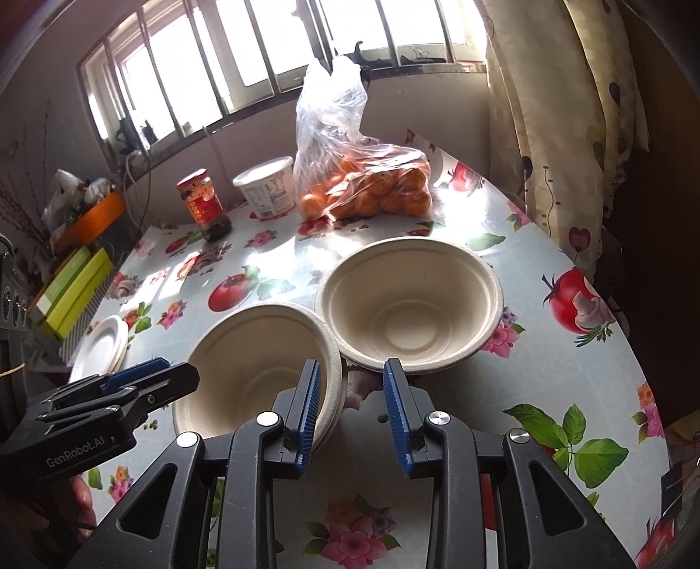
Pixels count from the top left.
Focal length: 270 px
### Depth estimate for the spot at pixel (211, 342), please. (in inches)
Looks like 7.6 in.

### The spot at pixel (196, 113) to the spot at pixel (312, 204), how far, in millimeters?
It's about 499 mm.

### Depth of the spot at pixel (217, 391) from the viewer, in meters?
It's roughly 0.185 m from the lens.

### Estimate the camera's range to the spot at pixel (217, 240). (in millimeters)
It's 472 mm away.

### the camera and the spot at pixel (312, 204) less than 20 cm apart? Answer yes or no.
no

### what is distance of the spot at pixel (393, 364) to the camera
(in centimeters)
It's 11.4 cm away.

